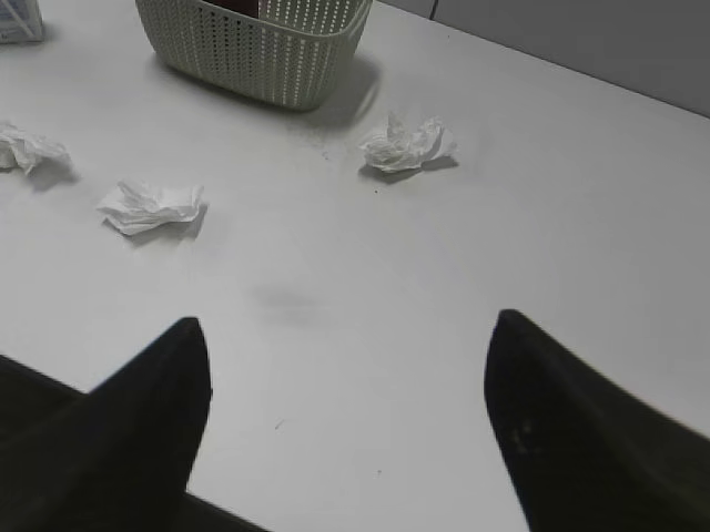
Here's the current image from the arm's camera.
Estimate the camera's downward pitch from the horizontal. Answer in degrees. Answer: around 54 deg
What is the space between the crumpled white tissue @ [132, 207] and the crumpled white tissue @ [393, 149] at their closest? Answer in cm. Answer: around 13.6cm
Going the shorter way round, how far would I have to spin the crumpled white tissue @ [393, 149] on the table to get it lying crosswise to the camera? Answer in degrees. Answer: around 30 deg
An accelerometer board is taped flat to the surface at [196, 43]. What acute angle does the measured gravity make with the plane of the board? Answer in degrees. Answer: around 8 deg
